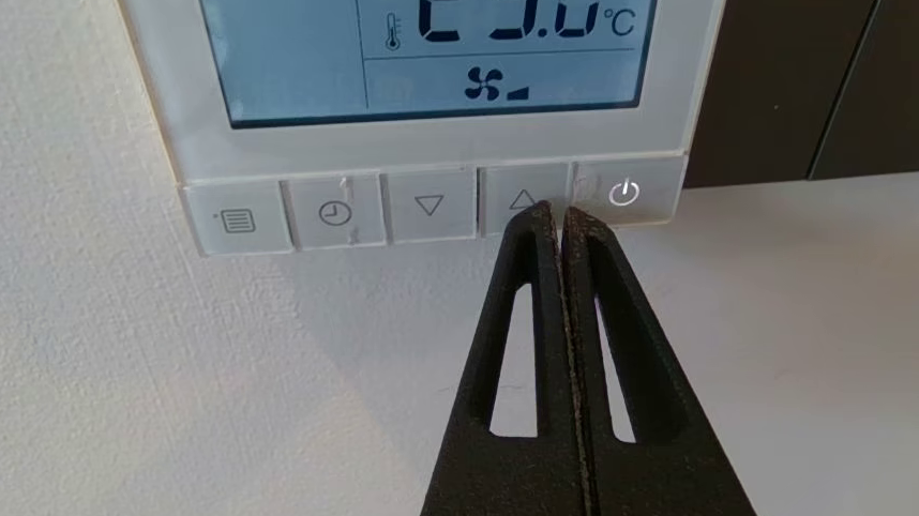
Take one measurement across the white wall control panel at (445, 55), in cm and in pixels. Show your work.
Physical size ≈ 8.7 cm
Endpoints: (138, 55), (711, 55)
Size in the image = 711 - 138 = 573 px
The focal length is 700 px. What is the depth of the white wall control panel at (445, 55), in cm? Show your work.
Depth = focal length * physical size / size in the image = 700 * 8.7 / 573 = 10.6 cm
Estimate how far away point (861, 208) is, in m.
0.17
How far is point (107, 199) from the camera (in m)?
0.13
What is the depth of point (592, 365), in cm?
9.3
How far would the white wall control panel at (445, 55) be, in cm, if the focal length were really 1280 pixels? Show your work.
Depth = focal length * physical size / size in the image = 1280 * 8.7 / 573 = 19.4 cm
